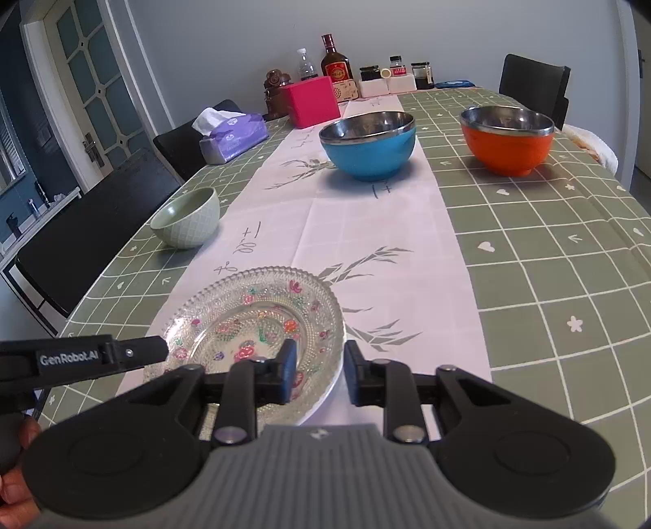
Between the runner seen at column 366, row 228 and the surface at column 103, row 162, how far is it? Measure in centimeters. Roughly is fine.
198 cm
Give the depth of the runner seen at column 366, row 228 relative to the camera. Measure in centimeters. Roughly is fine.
30 cm
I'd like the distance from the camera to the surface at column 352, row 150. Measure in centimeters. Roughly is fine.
33 cm
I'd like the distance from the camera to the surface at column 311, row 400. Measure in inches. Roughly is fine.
6 in
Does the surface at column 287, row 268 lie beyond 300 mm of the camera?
No
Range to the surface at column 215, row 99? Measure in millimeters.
1042 mm
